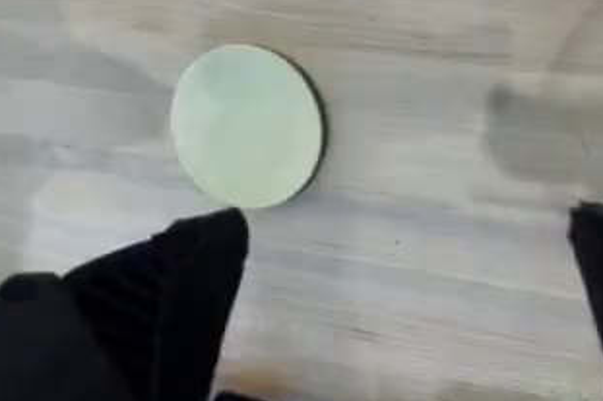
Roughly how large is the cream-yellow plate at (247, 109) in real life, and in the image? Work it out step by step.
Real span ≈ 11.4 cm
Edges: (248, 47), (248, 208)
Span in pixels = 208 - 47 = 161 px
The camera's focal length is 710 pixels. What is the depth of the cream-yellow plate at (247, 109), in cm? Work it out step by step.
Depth = focal length · real span / span in pixels = 710 · 11.4 / 161 = 50.3 cm
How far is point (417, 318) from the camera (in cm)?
49.5
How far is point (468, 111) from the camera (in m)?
0.455
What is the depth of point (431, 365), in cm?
50.0
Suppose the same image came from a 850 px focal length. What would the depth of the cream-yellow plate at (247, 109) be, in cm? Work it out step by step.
Depth = focal length · real span / span in pixels = 850 · 11.4 / 161 = 60.2 cm
